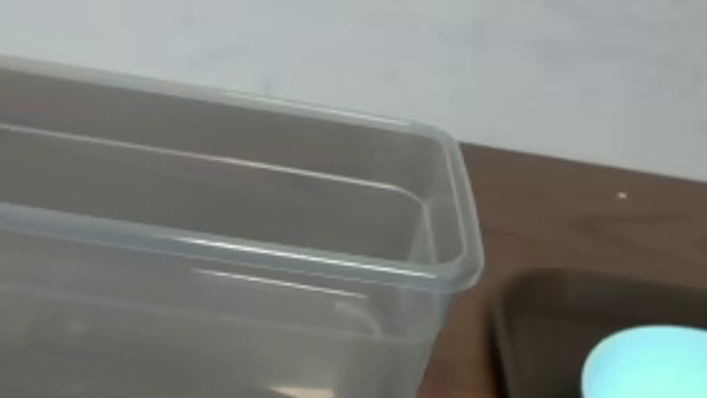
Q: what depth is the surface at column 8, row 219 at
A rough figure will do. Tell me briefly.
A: The surface at column 8, row 219 sits about 0.26 metres away.
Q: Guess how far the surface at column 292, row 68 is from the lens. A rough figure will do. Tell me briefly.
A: Roughly 0.60 metres.
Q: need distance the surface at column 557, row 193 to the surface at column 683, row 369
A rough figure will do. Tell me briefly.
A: 0.23 metres
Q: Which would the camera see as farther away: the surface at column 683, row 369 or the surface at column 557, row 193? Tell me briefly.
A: The surface at column 557, row 193.
